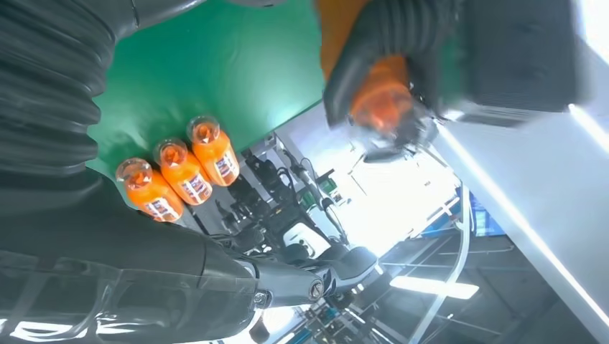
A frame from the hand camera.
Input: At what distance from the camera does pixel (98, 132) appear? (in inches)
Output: Around 18.3 in
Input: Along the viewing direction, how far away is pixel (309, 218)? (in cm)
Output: Around 175.3 cm
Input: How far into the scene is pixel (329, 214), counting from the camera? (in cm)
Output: Around 175.0 cm
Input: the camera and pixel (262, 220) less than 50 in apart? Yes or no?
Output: No
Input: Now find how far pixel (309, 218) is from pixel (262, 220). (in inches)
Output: Around 10.5 in
